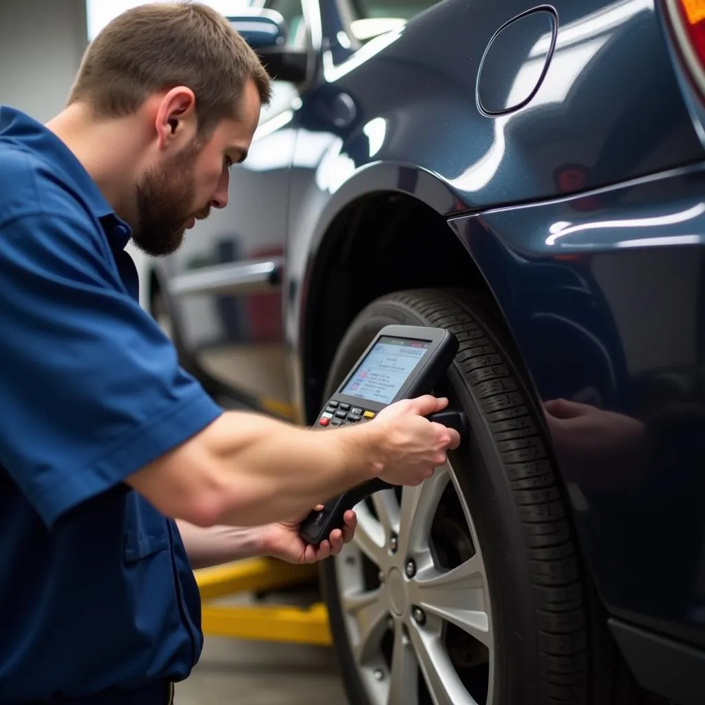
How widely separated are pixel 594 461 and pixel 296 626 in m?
1.01

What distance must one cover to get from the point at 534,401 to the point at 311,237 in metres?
0.58

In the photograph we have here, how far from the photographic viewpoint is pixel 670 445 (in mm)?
738

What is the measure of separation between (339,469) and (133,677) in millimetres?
321

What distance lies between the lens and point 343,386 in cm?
110

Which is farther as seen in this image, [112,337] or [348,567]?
[348,567]

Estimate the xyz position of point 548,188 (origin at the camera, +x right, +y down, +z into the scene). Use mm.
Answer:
(189, -158, 843)

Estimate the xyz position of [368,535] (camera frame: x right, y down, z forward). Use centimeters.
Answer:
(2, 26, 124)

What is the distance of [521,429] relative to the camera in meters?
0.92

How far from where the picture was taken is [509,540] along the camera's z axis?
2.97 feet

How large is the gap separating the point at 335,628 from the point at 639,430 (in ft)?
2.60

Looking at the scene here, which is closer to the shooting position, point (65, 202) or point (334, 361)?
point (65, 202)

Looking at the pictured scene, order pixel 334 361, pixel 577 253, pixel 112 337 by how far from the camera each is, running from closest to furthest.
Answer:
pixel 112 337 < pixel 577 253 < pixel 334 361

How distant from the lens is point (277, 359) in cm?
171

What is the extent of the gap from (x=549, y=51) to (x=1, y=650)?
77cm

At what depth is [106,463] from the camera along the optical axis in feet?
2.14

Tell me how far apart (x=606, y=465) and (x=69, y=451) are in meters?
0.47

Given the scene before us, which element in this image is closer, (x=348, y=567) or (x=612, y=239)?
(x=612, y=239)

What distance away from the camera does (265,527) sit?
107cm

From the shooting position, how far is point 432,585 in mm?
1067

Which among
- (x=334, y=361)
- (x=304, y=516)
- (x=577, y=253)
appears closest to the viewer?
(x=577, y=253)

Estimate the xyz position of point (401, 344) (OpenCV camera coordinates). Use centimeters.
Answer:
(6, -1, 103)

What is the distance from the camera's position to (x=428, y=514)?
1.09 metres
